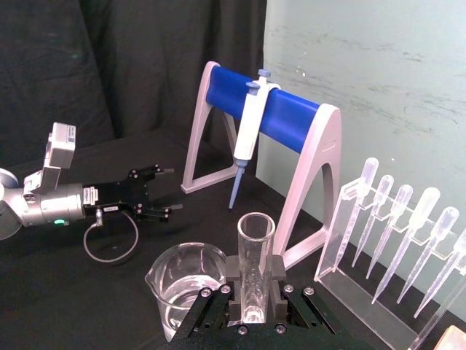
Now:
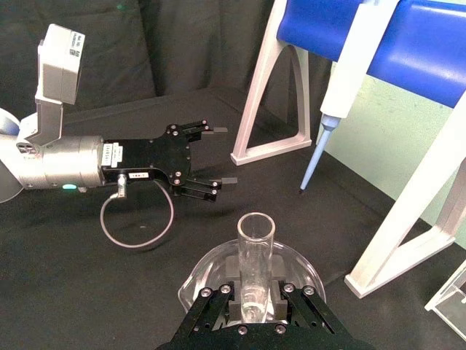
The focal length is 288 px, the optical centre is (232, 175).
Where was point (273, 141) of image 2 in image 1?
[214, 171]
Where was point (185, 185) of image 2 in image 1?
[145, 213]
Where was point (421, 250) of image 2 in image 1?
[314, 242]
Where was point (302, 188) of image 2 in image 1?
[230, 208]
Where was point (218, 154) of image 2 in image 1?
[171, 186]
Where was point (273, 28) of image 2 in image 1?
[202, 94]
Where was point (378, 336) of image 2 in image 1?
hidden
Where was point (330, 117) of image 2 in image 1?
[241, 160]
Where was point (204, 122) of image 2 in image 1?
[156, 165]
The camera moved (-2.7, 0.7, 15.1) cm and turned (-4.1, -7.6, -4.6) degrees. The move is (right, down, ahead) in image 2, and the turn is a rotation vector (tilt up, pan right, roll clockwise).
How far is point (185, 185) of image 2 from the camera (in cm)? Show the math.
In image 1: (145, 213)
Lens distortion: small
With the camera's turn undone = (145, 213) rotated by (4.1, 7.6, 4.6) degrees = (184, 186)
Parallax in x = 184 - 185 = -1 px, too small to triangulate
Estimated depth: about 31.9 cm
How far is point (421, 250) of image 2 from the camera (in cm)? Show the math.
In image 1: (314, 242)
Lens distortion: small
With the camera's turn undone = (314, 242) rotated by (4.1, 7.6, 4.6) degrees = (350, 231)
Parallax in x = 350 - 421 = -71 px
Pixels from centre = 350 - 232 = 118 px
Depth = (focal length * move right - pixels from centre * move ahead) / parallax = (288 * (-2.7) - 118 * 15.1) / (-71) = (-777.6 - 1781.8) / (-71) = -2559.4 / (-71) = 36.0 cm
